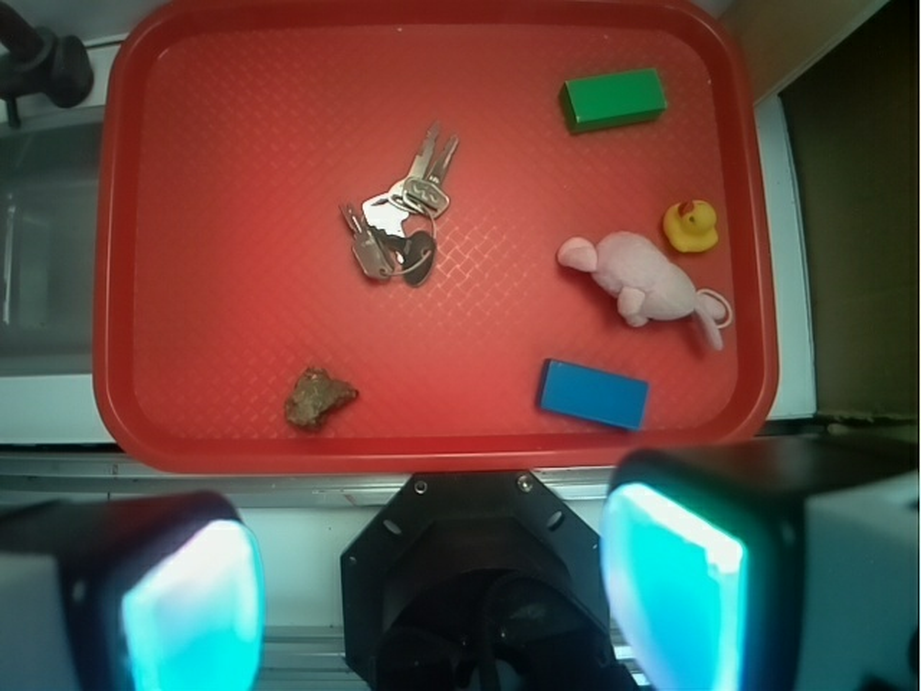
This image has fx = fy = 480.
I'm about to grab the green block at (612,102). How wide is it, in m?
The green block at (612,102): about 0.033 m.

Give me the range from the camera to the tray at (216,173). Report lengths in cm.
That's 29.4 cm.

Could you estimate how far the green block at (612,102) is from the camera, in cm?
Estimated at 28.9 cm.

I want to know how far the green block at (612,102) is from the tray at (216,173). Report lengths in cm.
~25.3 cm

